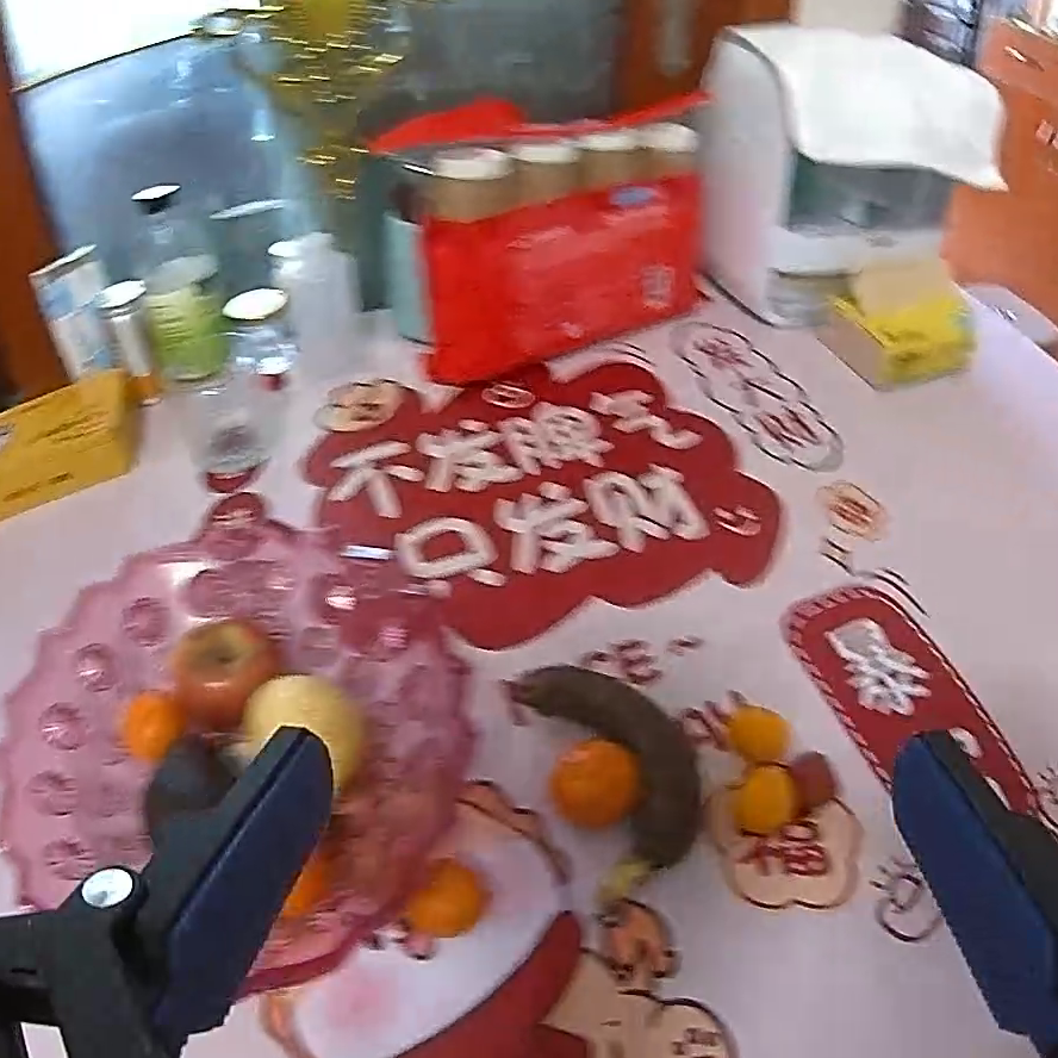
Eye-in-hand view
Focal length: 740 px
Which vertical edge of the frame is not the closest one to the red apple, right or left?
Right
Suppose a sheet of paper hides the photo's left half. Would most of the red apple be hidden?
Yes
